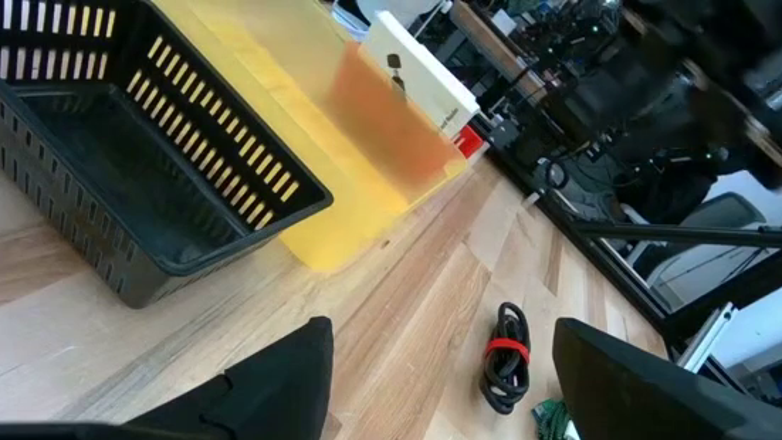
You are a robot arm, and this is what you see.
Is the separation between the black basket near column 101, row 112 and the tool tip below 10 cm? -> no
